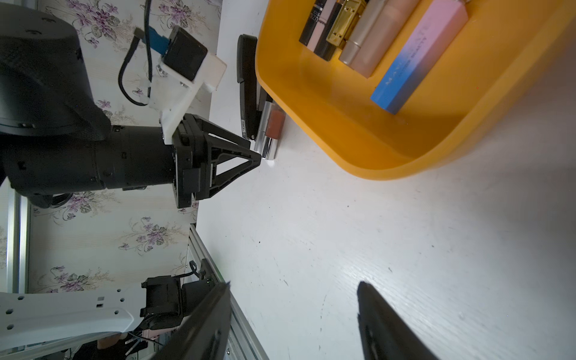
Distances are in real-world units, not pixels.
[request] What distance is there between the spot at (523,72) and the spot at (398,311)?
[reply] roughly 16.1 cm
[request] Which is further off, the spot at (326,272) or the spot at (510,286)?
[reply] the spot at (326,272)
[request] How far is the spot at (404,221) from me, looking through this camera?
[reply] roughly 16.2 cm
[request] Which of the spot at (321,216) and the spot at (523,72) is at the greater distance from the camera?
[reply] the spot at (321,216)
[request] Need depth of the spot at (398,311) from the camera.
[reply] roughly 16.1 cm
